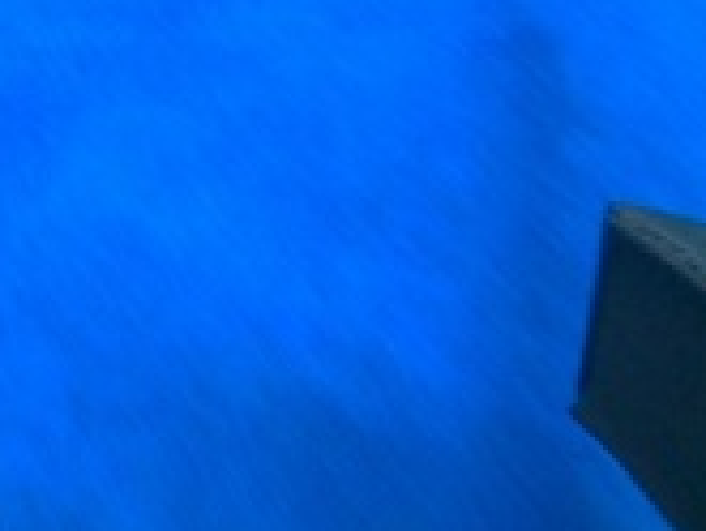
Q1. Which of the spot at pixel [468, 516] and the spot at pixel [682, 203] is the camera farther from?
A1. The spot at pixel [682, 203]

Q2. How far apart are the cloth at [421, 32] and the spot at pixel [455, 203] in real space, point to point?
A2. 1.4 in

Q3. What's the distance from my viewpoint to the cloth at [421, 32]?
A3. 6.8 in

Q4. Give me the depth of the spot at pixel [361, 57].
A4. 6.6 in

